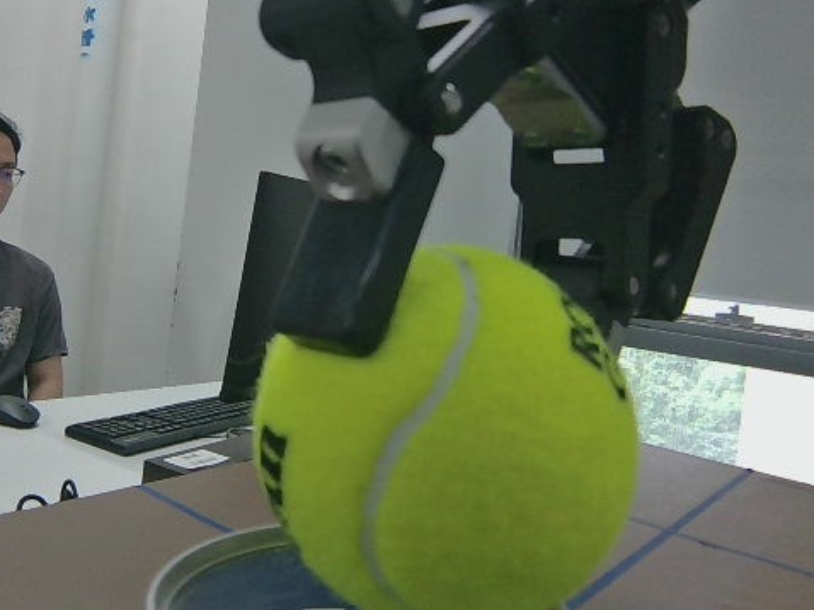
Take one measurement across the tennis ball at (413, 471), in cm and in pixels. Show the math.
Physical size: about 6.3 cm
Opposite edges: (295, 543), (610, 354)
Apparent size = sqrt((610 - 295)^2 + (543 - 354)^2) = 367 px
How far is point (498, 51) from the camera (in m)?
0.145
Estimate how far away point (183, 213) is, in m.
2.383
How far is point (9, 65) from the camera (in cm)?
257.0
